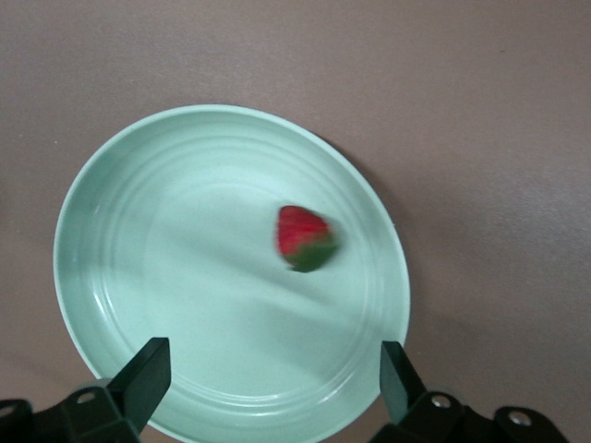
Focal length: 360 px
As the image shows it, is the mint-green plate seen at (164, 253) left or right of the strawberry seen at (307, 244)?
left
Check this for me: is the strawberry seen at (307, 244) wider than 1 cm? (yes/no)
Yes.
